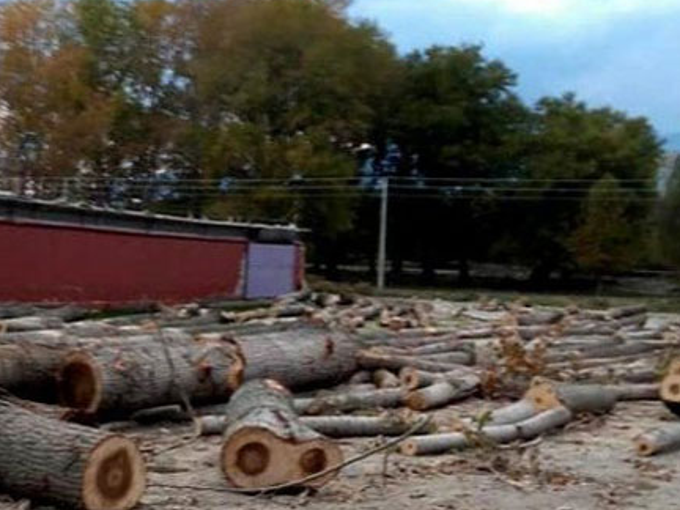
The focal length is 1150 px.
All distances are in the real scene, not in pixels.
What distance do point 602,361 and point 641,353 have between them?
1.42m

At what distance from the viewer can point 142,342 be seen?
10.6m

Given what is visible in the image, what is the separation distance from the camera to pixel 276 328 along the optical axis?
596 inches

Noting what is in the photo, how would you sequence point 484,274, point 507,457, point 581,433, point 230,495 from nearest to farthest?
point 230,495, point 507,457, point 581,433, point 484,274

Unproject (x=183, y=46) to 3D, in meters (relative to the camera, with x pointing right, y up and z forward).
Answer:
(-8.29, 11.07, 60.69)

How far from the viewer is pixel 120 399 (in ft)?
31.3

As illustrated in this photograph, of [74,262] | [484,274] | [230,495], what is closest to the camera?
[230,495]

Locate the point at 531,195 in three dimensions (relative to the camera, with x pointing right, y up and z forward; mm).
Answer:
(8904, 2755, 55392)

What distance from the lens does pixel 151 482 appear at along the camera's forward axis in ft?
25.7

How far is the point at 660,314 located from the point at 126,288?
16.4 meters

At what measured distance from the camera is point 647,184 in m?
54.9

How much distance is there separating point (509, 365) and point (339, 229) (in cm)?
4062

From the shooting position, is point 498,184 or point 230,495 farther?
point 498,184

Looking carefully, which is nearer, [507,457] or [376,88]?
[507,457]

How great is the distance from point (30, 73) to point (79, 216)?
101 ft

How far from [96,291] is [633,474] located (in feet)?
67.4

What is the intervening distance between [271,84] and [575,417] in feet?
146

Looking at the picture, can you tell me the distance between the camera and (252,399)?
350 inches

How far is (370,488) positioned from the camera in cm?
808

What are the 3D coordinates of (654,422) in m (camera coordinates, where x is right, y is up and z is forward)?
(3.25, -1.75, 12.36)

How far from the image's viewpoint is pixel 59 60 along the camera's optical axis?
55496mm

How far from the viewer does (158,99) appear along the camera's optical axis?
60.3 meters
